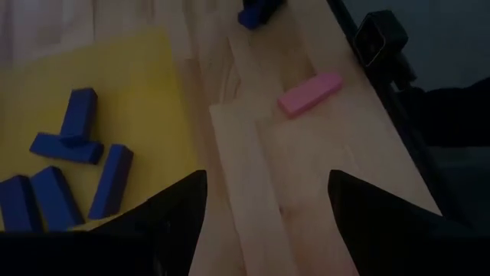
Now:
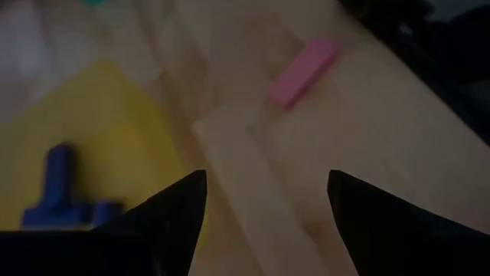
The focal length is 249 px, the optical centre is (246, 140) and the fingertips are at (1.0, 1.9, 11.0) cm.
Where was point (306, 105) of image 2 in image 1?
[306, 120]
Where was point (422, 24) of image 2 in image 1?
[407, 86]
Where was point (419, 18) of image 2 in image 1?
[405, 81]
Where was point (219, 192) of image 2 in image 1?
[219, 168]
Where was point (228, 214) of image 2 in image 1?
[222, 188]
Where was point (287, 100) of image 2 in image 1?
[292, 111]
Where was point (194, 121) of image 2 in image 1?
[212, 104]
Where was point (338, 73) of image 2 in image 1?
[336, 103]
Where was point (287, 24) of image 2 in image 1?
[307, 53]
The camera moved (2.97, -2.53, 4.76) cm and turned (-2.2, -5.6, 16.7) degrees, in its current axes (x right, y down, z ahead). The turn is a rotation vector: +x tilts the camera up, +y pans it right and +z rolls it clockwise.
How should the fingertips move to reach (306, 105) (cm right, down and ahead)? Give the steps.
Same point in image 1: (306, 120)
Lens distortion: small
Without the rotation = (306, 120) rotated by (2.2, 5.6, -16.7) degrees = (322, 89)
Parallax in x = 322 - 306 = 16 px
Pixels from centre = 322 - 246 = 76 px
Depth = (focal length × move right - pixels from centre × move ahead) / parallax = (249 × 2.97 - 76 × 4.76) / 16 = (739.53 - 361.76) / 16 = 377.77 / 16 = 23.6 cm
Right of the camera = (x - centre x) × depth / focal length = (306 - 246) × 23.6 / 249 = 5.7 cm
Down from the camera = (y - centre y) × depth / focal length = (105 - 140) × 23.6 / 249 = -3.3 cm
Offset = (right, down, depth) - fingertips = (5.7, -3.3, 23.6) - (1.0, 1.9, 11.0) = (4.7, -5.2, 12.6) cm
Between the fingers? no
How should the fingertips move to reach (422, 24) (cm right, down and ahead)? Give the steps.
Same point in image 1: (407, 86)
Lens distortion: small
Without the rotation = (407, 86) rotated by (2.2, 5.6, -16.7) degrees = (420, 20)
Parallax in y = 20 - 24 = -4 px, too small to triangulate
Estimated depth ≈ 22.5 cm
Right of the camera ≈ 16.1 cm
Down from the camera ≈ -10.7 cm
Offset = (right, down, depth) - fingertips = (16.1, -10.7, 22.5) - (1.0, 1.9, 11.0) = (15.1, -12.6, 11.5) cm
Between the fingers? no
